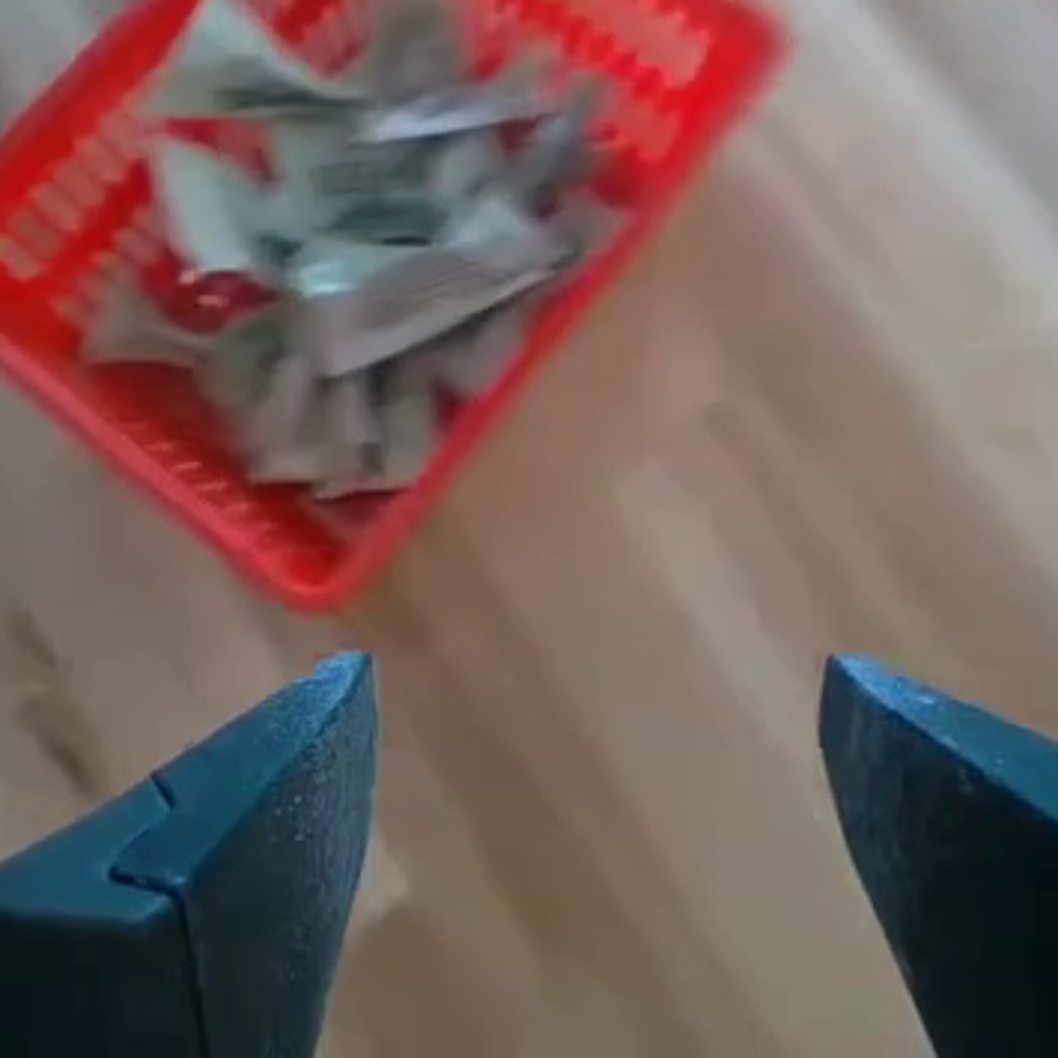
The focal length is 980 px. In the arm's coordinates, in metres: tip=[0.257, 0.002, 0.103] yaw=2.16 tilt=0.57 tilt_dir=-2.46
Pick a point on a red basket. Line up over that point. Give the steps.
Red basket: at (16, 251)
Where the gripper would land: (601, 713)
Gap right in the picture: about -0.123 m
Gap up in the picture: about 0.095 m
Picture right, in the arm's axes = (cos(yaw), sin(yaw)) = (cos(2.16), sin(2.16)) = (-0.556, 0.831)
Picture up, in the arm's axes = (-sin(yaw), cos(yaw)) = (-0.831, -0.556)
Move = gap right * picture right + gap up * picture up = -0.123 * (-0.556, 0.831) + 0.095 * (-0.831, -0.556) = (-0.011, -0.155) m
New position = tip + move = (0.257, 0.002) + (-0.011, -0.155) = (0.246, -0.153) m
Distance to move = sqrt((-0.011)^2 + (-0.155)^2) = 0.155 m
Lined up to begin with (within 0.02 m)? 0.155 >= 0.02, so no
